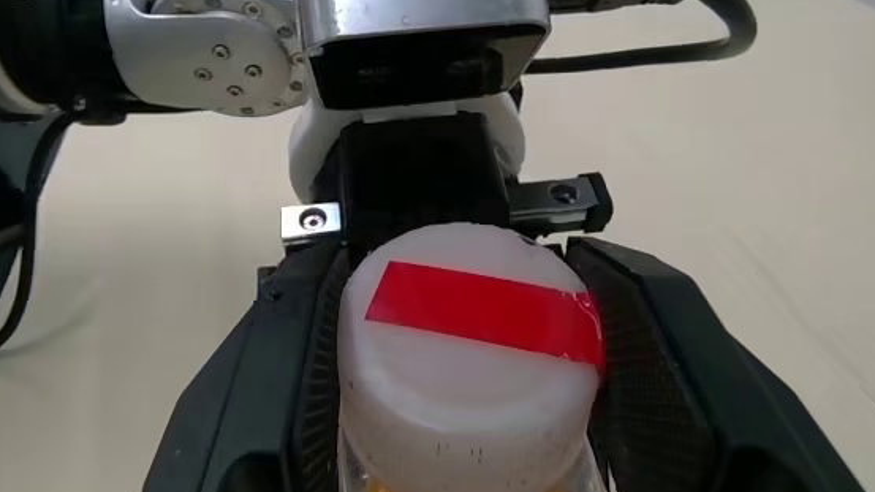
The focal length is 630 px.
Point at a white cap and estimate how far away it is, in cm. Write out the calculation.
Location: (469, 424)
Endpoints: (340, 369), (602, 369)
Apparent span = 602 - 340 = 262 px
Actual span ≈ 3.4 cm
Depth = focal length × actual span / apparent span = 630 × 3.4 / 262 = 8.2 cm
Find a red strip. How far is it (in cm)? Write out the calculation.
Location: (496, 310)
Endpoints: (378, 285), (601, 332)
Apparent span = √((601 - 378)² + (332 - 285)²) = 228 px
Actual span ≈ 3.1 cm
Depth = focal length × actual span / apparent span = 630 × 3.1 / 228 = 8.6 cm
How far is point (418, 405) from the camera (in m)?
0.076
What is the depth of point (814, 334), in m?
0.298
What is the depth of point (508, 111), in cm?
14.3
